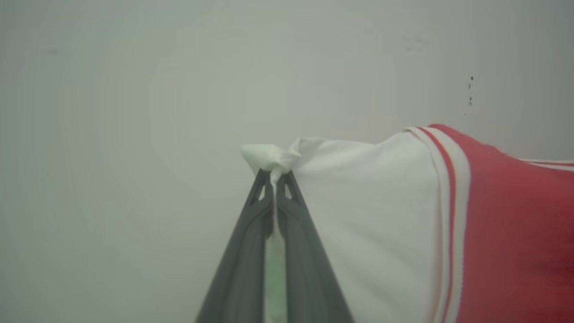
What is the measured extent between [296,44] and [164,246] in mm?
388

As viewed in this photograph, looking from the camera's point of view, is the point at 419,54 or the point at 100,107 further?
the point at 419,54

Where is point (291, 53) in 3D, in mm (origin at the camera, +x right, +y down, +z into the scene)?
(11, -169, 365)

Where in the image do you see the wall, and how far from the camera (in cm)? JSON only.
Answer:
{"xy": [134, 89], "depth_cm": 31.9}

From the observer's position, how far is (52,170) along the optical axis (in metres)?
0.31

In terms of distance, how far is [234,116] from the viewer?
35.2 cm

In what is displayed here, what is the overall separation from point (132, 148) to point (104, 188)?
7.4cm

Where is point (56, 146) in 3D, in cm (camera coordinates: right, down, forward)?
(-33.9, -1.1, 31.0)

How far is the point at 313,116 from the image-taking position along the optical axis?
0.38 metres

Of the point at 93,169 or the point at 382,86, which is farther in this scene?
the point at 382,86

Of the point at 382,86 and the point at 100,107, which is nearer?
the point at 100,107

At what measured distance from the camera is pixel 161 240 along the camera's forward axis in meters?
0.34

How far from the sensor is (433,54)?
40.6 cm

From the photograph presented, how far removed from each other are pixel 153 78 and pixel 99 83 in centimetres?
7.5

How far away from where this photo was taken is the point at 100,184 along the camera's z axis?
32.2 centimetres

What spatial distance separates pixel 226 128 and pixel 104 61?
7.74 inches

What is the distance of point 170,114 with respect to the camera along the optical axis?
33.2 cm

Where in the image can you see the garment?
(380, 216)

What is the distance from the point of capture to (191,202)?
1.100 feet
